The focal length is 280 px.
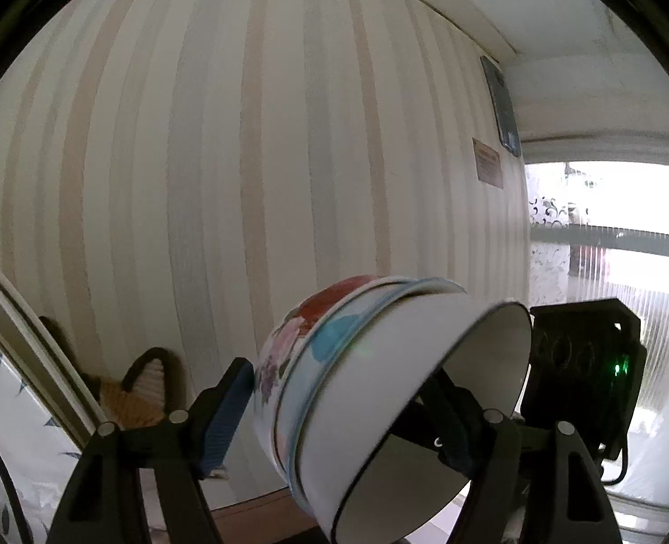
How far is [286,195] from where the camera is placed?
14.3 centimetres

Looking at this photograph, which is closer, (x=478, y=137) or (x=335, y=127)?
(x=335, y=127)

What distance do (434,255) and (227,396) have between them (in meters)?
0.189

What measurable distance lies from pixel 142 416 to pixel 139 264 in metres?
0.076

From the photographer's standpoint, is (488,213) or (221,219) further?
(488,213)

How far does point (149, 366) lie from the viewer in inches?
4.23

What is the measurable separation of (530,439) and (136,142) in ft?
0.636

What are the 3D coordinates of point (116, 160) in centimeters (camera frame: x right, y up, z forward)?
(-9.9, 5.3, 9.1)

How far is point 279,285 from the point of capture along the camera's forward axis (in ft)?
0.477

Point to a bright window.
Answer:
[601, 251]

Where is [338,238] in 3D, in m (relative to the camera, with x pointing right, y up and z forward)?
(0.002, 0.020, 0.164)

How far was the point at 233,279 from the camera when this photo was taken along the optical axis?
131 millimetres

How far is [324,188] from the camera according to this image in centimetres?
15.5

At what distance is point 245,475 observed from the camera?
14.0 cm

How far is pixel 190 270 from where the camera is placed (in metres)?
0.118

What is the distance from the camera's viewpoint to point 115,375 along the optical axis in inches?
3.82

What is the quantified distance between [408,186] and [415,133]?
0.159ft

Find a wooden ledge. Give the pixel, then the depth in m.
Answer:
[252, 520], 0.142 m

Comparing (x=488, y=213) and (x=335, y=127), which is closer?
(x=335, y=127)
